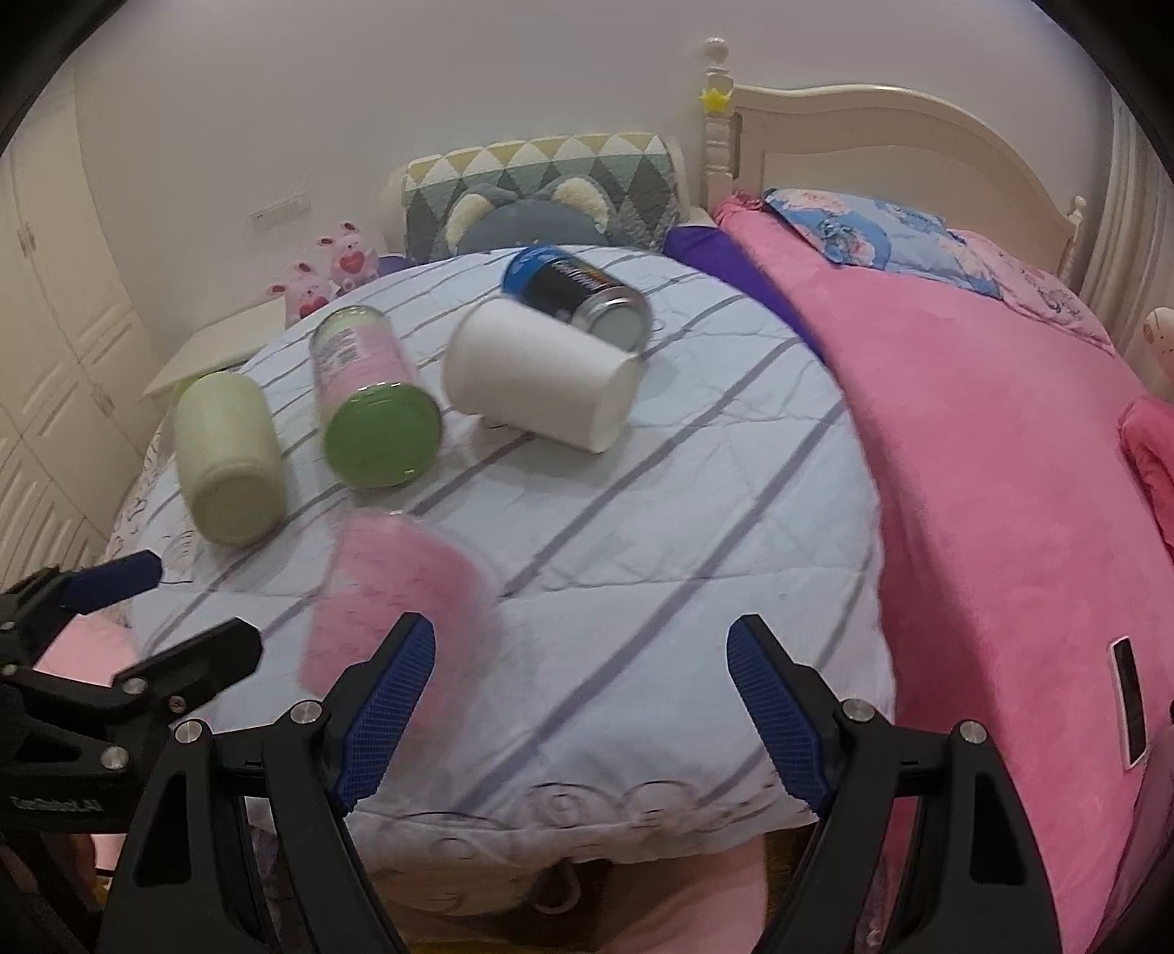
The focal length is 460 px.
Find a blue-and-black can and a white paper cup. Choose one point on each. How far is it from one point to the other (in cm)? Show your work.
Blue-and-black can: pixel (548, 279), depth ≈ 26.6 cm
White paper cup: pixel (523, 369), depth ≈ 20.9 cm
Gap in the image plane ≈ 7.9 cm
Depth gap = 26.6 - 20.9 = 5.7 cm
Straight-line distance = √(gap in the image plane² + depth gap²) = √(7.9² + 5.7²) = 9.7 cm
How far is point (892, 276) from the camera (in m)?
0.723
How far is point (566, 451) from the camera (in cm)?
24.1
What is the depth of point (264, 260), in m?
1.086
